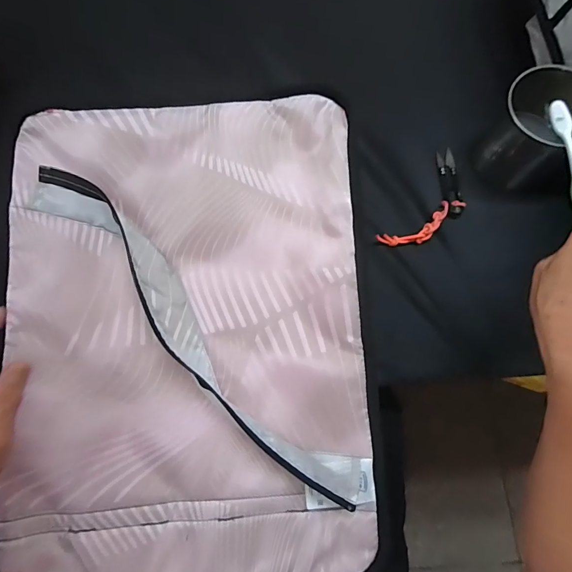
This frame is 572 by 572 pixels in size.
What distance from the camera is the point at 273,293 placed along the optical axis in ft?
1.33

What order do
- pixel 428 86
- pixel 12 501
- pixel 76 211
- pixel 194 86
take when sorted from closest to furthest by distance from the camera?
pixel 12 501 < pixel 76 211 < pixel 428 86 < pixel 194 86

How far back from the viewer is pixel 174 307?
389 millimetres

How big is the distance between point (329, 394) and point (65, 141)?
14.99 inches

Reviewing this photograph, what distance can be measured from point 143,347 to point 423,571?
43.96 inches

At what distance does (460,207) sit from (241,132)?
0.919ft

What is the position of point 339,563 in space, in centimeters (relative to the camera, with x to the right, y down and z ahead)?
(5.2, 27.0, 34.8)

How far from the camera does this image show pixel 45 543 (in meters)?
0.32

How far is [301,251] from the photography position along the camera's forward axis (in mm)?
402

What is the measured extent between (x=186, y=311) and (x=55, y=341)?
0.13 metres

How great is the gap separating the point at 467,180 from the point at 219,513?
0.49 meters

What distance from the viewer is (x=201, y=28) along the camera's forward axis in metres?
0.56

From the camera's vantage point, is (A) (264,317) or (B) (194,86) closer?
(A) (264,317)

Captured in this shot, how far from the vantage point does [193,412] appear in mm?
373

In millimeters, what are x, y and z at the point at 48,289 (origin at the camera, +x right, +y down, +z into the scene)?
(-237, 4, 362)

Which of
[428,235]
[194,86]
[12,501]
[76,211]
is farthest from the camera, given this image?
[194,86]

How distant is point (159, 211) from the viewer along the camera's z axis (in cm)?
40.6

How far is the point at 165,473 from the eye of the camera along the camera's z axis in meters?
0.35

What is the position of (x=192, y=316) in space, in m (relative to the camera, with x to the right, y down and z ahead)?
(-0.101, 0.033, 0.396)

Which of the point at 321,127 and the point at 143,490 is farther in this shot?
the point at 321,127

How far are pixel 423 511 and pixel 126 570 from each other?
0.99 metres

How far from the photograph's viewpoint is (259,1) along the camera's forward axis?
0.59 m

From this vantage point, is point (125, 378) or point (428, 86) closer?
point (125, 378)
